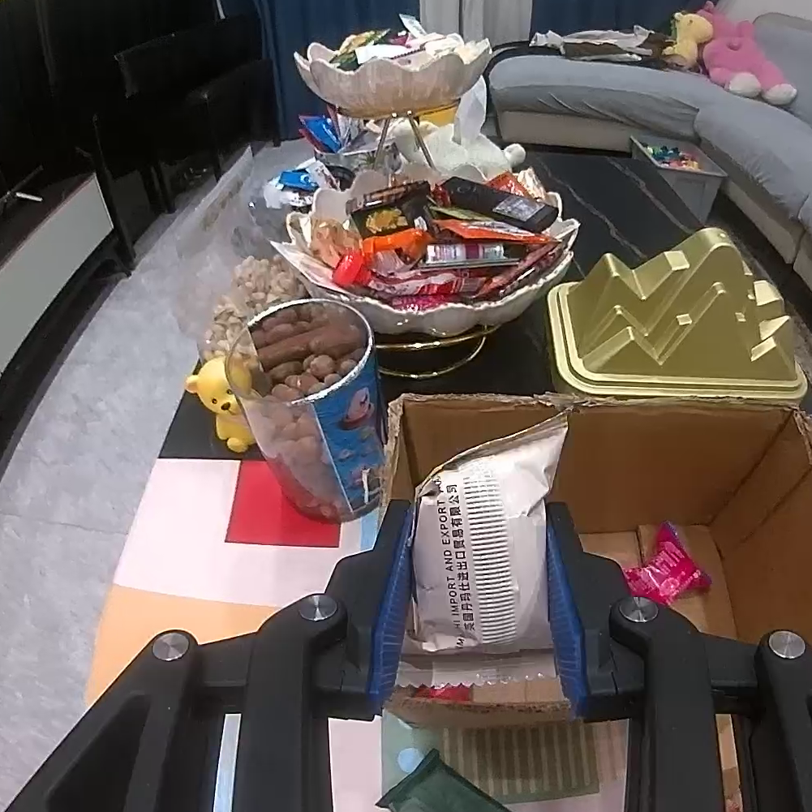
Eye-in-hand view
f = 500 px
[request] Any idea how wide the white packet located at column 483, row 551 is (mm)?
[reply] Somewhere near 28 millimetres.
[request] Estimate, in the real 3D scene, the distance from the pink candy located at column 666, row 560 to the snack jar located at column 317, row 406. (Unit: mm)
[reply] Approximately 239 millimetres.
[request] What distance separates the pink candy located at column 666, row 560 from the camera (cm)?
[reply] It's roughly 29.7 centimetres from the lens.
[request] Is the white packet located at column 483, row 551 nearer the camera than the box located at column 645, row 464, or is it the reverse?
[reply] Going with the white packet.
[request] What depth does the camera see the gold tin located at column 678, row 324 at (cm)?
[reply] Approximately 31.8 centimetres.
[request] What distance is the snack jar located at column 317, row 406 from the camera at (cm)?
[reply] Looks like 27.4 centimetres.
